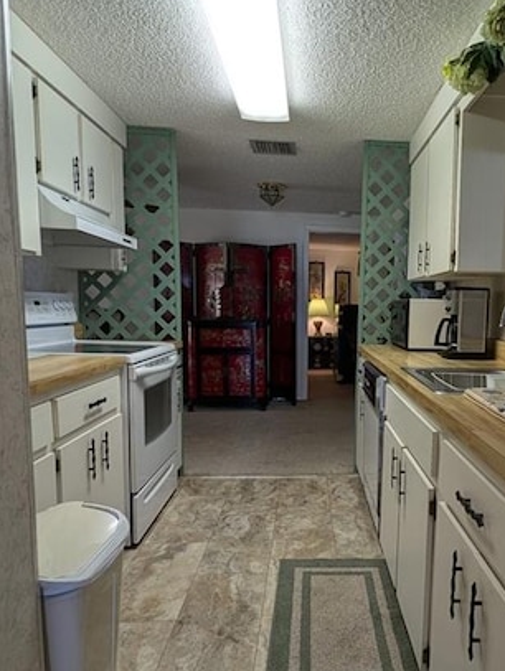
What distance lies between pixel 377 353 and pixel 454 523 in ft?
5.69

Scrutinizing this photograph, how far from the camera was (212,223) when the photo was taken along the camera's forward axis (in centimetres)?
650

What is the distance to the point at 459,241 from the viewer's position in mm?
2202

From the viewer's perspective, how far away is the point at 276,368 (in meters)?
6.05

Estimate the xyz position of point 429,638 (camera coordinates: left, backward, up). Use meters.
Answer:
(-0.52, -1.33, -0.88)

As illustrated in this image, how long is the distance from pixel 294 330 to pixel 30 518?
4892 millimetres

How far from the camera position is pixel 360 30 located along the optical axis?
212cm

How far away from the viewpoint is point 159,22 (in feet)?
7.47

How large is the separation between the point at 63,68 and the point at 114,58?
0.93 ft

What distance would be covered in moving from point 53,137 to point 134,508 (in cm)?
181

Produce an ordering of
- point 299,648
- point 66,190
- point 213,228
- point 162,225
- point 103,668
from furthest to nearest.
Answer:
point 213,228, point 162,225, point 66,190, point 299,648, point 103,668

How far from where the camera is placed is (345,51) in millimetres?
2306

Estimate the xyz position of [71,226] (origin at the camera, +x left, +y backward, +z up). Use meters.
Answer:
(0.76, -2.56, 0.47)

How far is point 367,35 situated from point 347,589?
2.31 metres

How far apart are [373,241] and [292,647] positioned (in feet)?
8.56

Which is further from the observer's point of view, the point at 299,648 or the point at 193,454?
the point at 193,454

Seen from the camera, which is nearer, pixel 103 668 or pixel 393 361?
pixel 103 668

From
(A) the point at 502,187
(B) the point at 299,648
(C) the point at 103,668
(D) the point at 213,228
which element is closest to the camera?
(C) the point at 103,668

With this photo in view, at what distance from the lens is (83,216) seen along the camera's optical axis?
2880 mm

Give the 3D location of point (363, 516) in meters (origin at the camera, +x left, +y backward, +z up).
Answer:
(-0.65, -2.72, -1.03)

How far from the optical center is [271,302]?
596cm

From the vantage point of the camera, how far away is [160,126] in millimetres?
3628

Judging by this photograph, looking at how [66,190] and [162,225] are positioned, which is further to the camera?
[162,225]
